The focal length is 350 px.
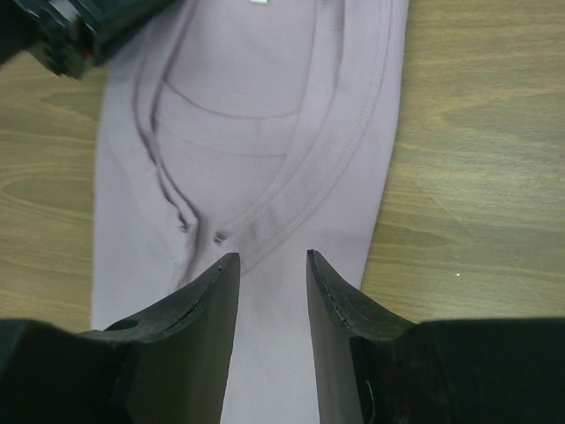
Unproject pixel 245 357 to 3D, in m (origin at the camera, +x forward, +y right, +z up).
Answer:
(0.250, -0.028, -0.103)

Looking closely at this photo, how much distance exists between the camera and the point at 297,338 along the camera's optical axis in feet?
0.784

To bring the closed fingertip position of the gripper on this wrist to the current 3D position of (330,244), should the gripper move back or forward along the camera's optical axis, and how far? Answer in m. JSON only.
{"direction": "forward", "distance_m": 0.076}

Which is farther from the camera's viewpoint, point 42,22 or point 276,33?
point 276,33

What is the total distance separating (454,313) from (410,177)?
8.7 cm

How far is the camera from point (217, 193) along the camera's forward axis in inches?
9.53

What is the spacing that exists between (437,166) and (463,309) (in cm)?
8.8

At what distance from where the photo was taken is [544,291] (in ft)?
0.645

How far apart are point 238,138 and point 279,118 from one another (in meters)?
0.031

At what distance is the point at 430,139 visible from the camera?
20.3 cm

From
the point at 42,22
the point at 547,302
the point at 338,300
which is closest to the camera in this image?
the point at 338,300

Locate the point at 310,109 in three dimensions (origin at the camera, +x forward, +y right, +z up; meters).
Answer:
(0.218, 0.016, 0.066)

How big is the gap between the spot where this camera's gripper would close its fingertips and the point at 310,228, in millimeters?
82

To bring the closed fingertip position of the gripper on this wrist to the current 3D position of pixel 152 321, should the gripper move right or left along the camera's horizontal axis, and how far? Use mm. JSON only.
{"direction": "left", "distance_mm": 24}

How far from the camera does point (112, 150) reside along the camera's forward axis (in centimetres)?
26.3

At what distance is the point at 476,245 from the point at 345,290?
5.57 inches

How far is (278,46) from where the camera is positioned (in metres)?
0.220

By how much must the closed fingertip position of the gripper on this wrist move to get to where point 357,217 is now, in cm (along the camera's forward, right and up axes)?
(7.0, 5.1, 1.7)

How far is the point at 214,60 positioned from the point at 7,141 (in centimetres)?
20.0

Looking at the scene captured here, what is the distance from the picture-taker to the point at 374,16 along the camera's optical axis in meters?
0.200

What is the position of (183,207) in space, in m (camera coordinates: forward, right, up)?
(0.249, -0.072, 0.005)

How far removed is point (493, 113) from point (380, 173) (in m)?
0.070

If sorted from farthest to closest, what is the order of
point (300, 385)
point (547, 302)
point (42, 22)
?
point (300, 385), point (547, 302), point (42, 22)

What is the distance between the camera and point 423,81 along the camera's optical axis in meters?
0.201

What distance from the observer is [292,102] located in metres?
0.221
